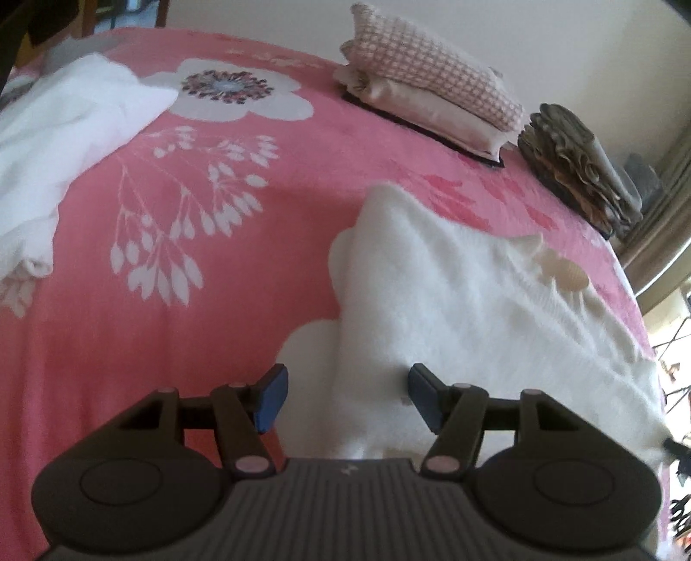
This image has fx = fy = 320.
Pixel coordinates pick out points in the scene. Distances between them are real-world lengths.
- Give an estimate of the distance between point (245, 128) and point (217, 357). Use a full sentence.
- The actual distance between point (245, 128) and point (217, 357) is close to 9.8 inches.
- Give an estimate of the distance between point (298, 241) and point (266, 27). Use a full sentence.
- The actual distance between point (298, 241) and point (266, 27) is close to 55.9 inches.
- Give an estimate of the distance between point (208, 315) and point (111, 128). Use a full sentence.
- The actual distance between point (208, 315) and point (111, 128) is close to 7.6 inches.
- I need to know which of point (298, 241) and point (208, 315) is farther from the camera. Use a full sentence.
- Of point (298, 241) and point (208, 315), the camera is farther from point (298, 241).
